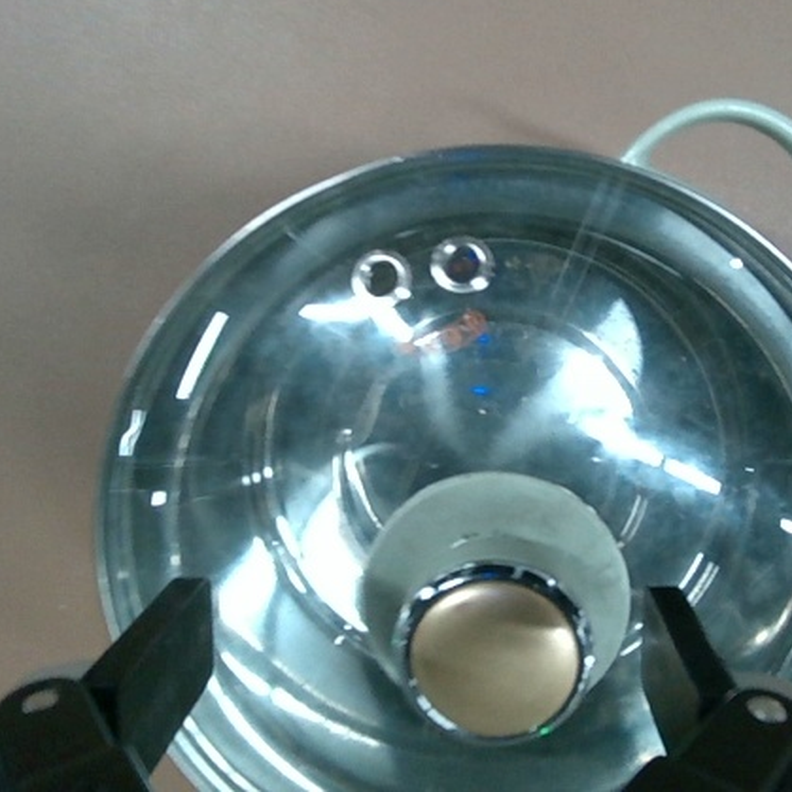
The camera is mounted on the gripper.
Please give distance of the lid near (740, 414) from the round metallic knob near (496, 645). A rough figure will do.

110 mm

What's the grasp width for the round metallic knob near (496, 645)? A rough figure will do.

38 mm

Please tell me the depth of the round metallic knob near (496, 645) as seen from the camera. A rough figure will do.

157 mm

